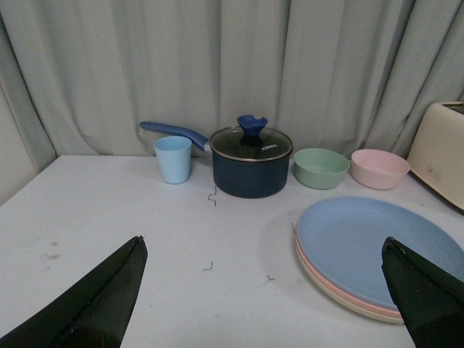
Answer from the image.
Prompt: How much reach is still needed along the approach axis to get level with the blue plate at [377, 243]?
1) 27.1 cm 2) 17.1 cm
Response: 1

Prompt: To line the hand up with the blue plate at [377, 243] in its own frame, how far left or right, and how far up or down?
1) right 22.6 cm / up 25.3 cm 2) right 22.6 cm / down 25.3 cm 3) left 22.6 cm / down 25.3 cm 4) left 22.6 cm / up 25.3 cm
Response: 2

